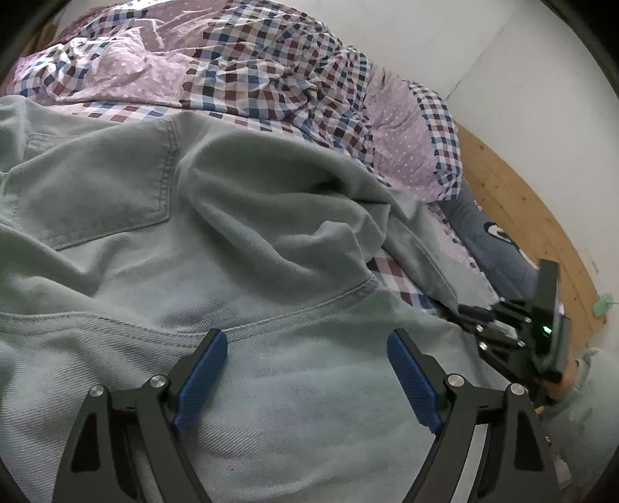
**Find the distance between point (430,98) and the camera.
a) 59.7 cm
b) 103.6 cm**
a) 59.7 cm

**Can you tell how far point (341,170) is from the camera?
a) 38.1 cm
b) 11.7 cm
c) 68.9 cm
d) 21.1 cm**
d) 21.1 cm

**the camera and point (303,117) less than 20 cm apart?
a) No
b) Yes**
a) No

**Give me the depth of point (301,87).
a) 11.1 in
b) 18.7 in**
b) 18.7 in

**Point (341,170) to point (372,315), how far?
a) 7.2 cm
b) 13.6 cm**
b) 13.6 cm

